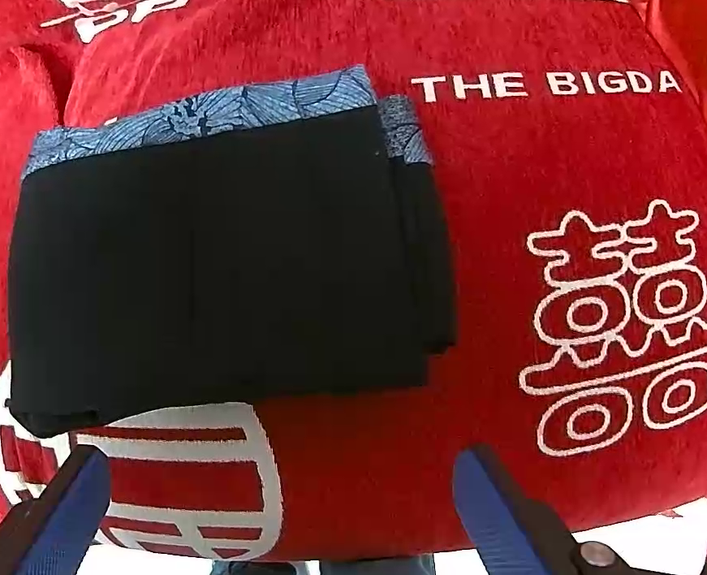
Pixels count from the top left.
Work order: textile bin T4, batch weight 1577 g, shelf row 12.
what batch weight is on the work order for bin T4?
The batch weight is listed as 1577 g.
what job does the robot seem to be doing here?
It looks like it's folding or handling a piece of clothing or cloth.
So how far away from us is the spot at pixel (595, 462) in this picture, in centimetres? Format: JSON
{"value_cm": 32.4}
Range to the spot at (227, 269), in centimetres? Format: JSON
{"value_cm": 27.4}
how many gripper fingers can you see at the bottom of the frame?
There are two gripper fingers in view.
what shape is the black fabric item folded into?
Roughly a rectangle.
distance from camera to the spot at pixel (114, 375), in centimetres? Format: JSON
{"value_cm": 26.9}
